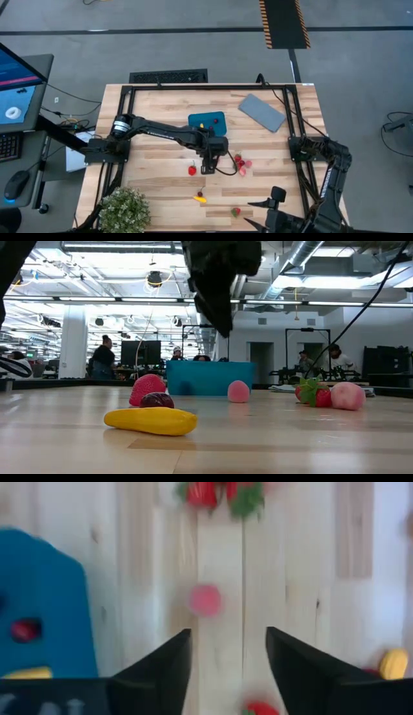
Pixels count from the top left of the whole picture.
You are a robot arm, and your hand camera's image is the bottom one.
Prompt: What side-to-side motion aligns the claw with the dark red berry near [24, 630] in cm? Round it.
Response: left 18 centimetres

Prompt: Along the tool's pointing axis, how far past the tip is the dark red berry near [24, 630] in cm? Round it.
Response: 7 centimetres

